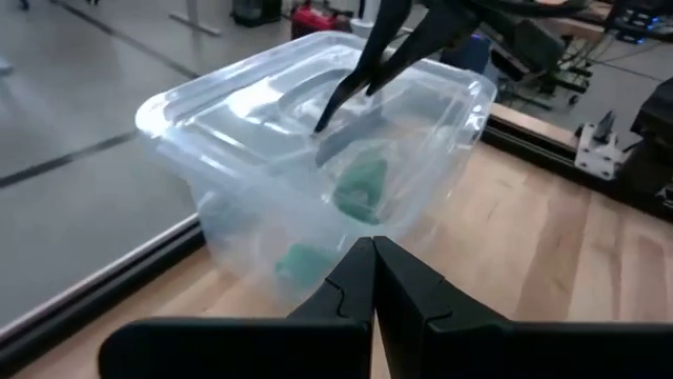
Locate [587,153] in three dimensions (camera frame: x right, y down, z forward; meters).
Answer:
(0.389, -0.061, 0.528)

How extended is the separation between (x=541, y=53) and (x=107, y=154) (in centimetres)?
205.2

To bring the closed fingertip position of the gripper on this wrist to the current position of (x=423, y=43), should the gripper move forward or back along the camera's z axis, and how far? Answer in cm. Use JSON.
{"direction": "forward", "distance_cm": 11.9}

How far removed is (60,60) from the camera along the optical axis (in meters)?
2.416

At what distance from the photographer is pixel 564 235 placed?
0.417m

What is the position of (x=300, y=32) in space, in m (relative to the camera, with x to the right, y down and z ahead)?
(-0.296, -1.224, 2.598)

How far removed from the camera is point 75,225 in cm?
140.1

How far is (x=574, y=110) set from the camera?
98.72 inches

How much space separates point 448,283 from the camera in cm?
7.2

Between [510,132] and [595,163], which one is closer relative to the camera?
[595,163]

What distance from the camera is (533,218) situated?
435 millimetres

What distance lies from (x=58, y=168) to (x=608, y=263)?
209.8 centimetres

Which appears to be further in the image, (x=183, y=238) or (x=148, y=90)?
(x=148, y=90)

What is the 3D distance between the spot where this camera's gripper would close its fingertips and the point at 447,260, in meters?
0.285

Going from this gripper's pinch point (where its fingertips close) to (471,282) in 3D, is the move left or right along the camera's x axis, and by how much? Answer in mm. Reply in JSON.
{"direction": "right", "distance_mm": 126}

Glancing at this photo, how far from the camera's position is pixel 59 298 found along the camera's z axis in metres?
0.268

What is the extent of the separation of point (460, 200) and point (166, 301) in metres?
0.353

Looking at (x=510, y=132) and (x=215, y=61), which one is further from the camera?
(x=215, y=61)

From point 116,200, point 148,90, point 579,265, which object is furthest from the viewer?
point 148,90

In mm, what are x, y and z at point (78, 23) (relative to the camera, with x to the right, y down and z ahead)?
(-2295, -1482, 2969)

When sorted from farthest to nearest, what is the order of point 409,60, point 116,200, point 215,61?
point 215,61 → point 116,200 → point 409,60

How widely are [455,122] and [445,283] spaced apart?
0.821ft

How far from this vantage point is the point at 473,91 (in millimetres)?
339

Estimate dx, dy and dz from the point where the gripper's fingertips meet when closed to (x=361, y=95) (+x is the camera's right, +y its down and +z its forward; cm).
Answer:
(1.0, -10.8, 20.3)

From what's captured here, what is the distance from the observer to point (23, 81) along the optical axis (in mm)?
2149

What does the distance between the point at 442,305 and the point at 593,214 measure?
1.673ft

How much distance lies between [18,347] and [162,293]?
9.5cm
